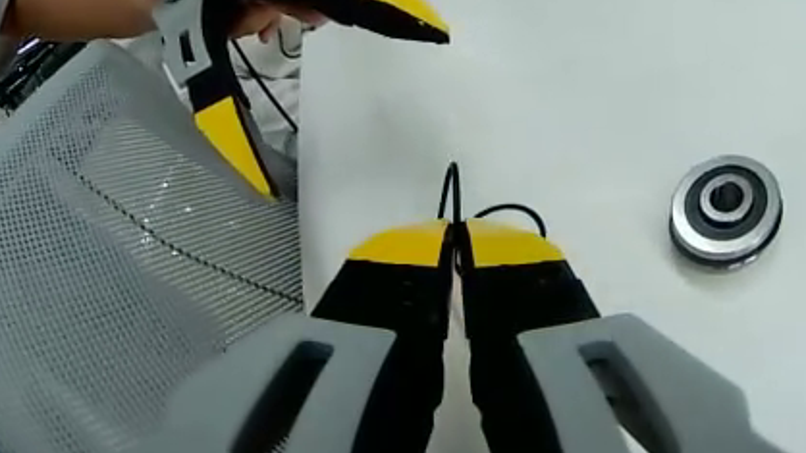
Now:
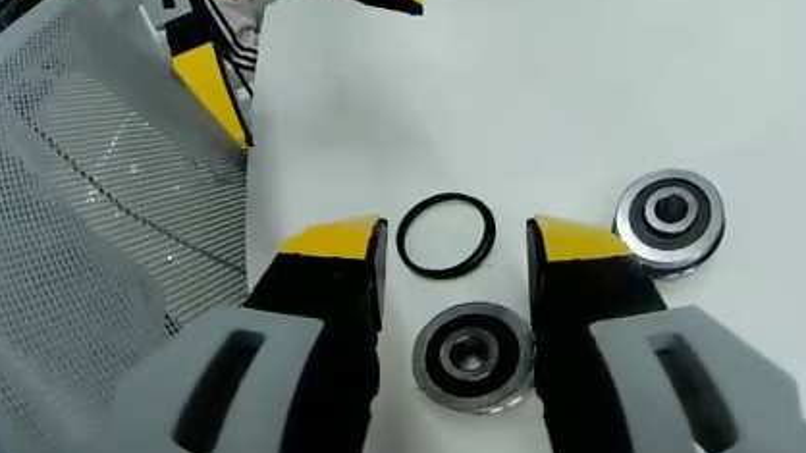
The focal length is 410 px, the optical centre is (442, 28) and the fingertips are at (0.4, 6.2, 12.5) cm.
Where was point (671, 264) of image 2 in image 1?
[730, 254]
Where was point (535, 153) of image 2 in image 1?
[582, 155]
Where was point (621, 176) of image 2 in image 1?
[673, 169]
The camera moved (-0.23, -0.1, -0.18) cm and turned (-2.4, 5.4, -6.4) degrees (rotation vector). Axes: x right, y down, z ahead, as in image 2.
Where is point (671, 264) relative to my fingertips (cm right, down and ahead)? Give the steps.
Same point in image 1: (730, 254)
Lens distortion: too large to triangulate
Depth ≈ 10.6 cm
Right of the camera ≈ 7.7 cm
Down from the camera ≈ 8.0 cm
Offset = (right, down, depth) - fingertips = (7.7, 8.0, 10.6) - (0.4, 6.2, 12.5) = (7.3, 1.8, -1.9) cm
Between the fingers? no
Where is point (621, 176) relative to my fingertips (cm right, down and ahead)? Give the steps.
Same point in image 1: (673, 169)
Lens distortion: too large to triangulate
Depth ≈ 16.1 cm
Right of the camera ≈ 7.9 cm
Down from the camera ≈ 6.5 cm
Offset = (right, down, depth) - fingertips = (7.9, 6.5, 16.1) - (0.4, 6.2, 12.5) = (7.5, 0.3, 3.6) cm
Between the fingers? no
